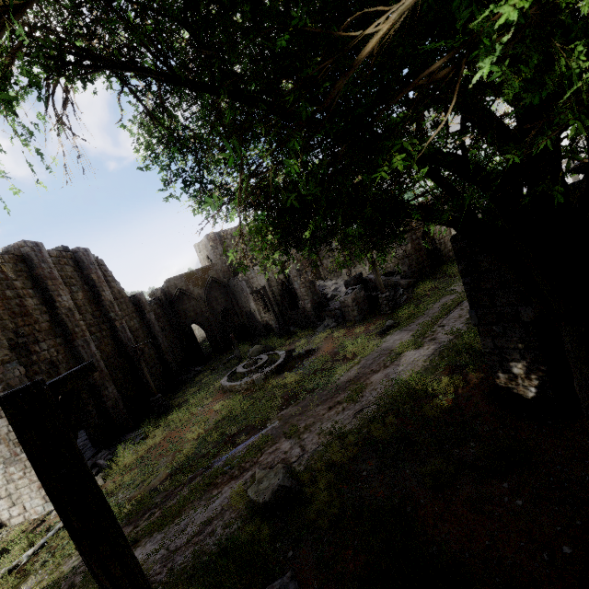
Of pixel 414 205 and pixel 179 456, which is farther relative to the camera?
pixel 179 456

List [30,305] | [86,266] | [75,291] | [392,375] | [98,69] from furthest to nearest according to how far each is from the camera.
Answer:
[86,266]
[75,291]
[30,305]
[392,375]
[98,69]

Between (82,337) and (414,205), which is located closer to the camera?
(414,205)

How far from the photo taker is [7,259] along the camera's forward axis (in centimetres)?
1490

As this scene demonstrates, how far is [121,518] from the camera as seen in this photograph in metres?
9.51

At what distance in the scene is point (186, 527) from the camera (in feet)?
26.2

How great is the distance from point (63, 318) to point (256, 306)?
17.6m

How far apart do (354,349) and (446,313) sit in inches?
198

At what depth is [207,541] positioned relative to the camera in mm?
7316

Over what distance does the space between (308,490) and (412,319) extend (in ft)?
35.3

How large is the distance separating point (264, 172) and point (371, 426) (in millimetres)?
8068

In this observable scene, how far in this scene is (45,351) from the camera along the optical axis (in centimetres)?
1497

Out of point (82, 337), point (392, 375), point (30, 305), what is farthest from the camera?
point (82, 337)

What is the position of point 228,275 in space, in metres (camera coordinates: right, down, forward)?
(-8.03, -2.30, 35.94)

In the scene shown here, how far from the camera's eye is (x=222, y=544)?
6984 millimetres

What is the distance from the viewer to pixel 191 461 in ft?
37.2

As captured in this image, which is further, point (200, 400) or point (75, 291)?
point (75, 291)

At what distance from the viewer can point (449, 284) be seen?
763 inches

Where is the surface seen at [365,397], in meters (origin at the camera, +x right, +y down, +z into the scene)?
(2.56, 3.69, 10.59)

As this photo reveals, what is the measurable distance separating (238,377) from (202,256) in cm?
2539

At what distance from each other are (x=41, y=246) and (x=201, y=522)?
17469 mm

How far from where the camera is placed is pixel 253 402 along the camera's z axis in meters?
13.8

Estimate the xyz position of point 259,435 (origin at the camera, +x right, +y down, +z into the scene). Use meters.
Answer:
(-1.32, 5.25, 10.95)
